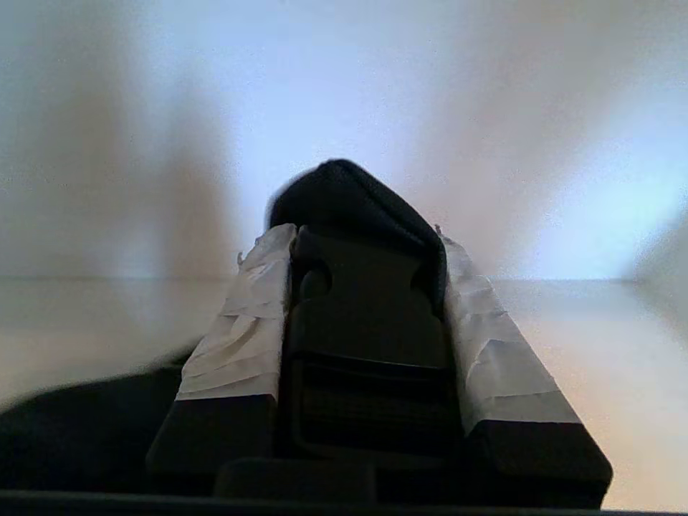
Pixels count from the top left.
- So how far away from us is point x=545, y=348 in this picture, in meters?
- 0.467 meters.
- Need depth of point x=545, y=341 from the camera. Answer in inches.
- 18.8 inches.
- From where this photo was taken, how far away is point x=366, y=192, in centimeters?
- 12.5 centimeters.
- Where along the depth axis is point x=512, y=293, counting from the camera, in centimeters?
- 55.0 centimeters.
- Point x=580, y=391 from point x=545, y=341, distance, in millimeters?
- 64 millimeters.
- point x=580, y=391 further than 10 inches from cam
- Yes.
